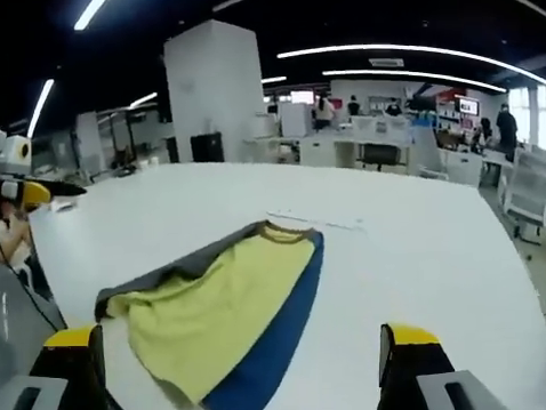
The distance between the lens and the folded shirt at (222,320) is 316 millimeters.
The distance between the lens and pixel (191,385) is 209 millimeters.
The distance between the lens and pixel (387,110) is 5806 millimeters.
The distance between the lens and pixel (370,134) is 2256 millimeters.
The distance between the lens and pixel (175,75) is 3070 millimeters.
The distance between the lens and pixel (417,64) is 4671 millimeters.
